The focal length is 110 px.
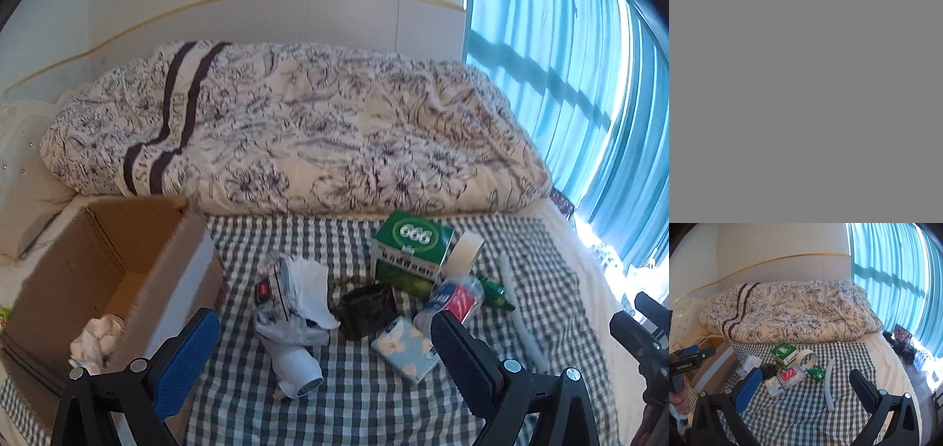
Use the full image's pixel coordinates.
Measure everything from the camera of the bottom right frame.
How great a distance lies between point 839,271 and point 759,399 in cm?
129.9

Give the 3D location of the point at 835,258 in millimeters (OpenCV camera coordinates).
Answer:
(332, -887, 897)

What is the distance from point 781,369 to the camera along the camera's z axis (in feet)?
1.35

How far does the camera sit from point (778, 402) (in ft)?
0.93

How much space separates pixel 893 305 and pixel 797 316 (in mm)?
1458

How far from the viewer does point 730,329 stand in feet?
1.92

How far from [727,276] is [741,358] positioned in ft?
5.04

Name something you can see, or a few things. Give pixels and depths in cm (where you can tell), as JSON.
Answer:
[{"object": "blue tissue pack", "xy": [774, 387], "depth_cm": 31.9}, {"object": "white foam tube", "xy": [827, 386], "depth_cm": 32.4}, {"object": "clear container", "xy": [791, 377]}, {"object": "checked cloth", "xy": [806, 420], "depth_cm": 23.1}, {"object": "green box", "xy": [784, 354], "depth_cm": 37.3}, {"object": "tape roll", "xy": [807, 358], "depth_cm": 45.0}]

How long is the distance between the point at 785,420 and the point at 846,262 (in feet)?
4.53

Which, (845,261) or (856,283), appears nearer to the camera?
(845,261)

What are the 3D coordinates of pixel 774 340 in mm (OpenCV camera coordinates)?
(-164, 11, 538)

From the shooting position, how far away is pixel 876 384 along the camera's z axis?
281 millimetres

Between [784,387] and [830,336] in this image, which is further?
[830,336]

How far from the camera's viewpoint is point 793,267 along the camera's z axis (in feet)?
3.34

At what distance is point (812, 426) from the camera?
0.22m

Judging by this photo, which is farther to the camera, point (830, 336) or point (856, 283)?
point (856, 283)

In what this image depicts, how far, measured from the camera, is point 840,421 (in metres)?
0.21

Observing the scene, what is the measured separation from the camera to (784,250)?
0.91 meters
